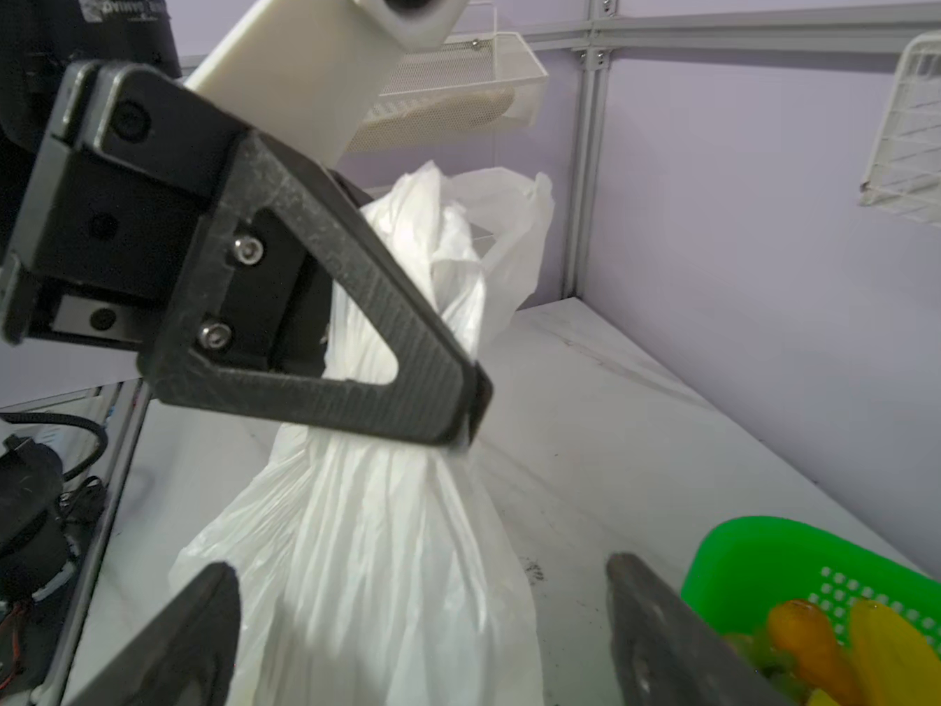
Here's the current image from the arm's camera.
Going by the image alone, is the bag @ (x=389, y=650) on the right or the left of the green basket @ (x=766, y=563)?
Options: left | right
left
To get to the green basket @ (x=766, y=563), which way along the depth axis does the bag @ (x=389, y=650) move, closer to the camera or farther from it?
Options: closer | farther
farther
